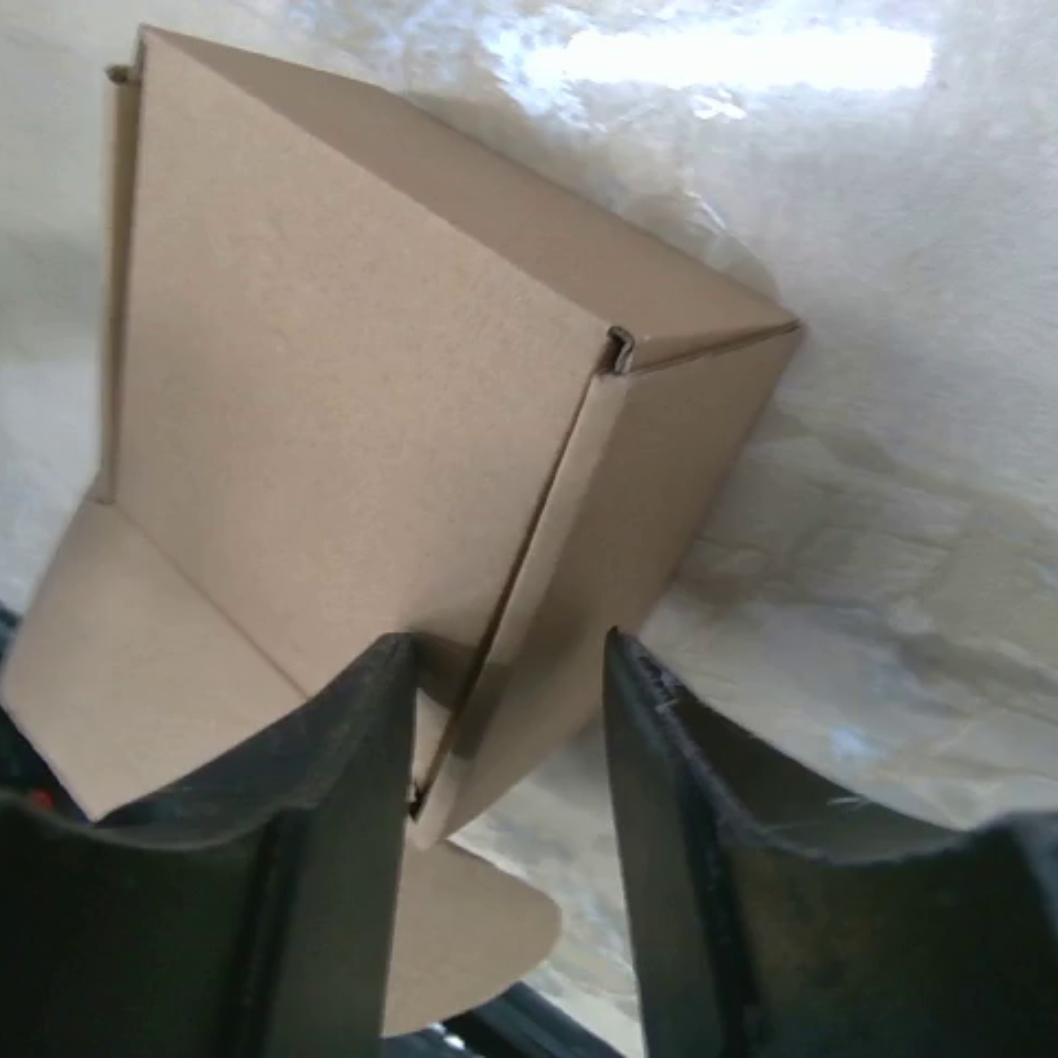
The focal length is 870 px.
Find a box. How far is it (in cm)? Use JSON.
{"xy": [419, 395], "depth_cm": 12.4}
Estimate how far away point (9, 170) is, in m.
0.309
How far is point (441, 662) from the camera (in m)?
0.137
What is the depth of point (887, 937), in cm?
4.4
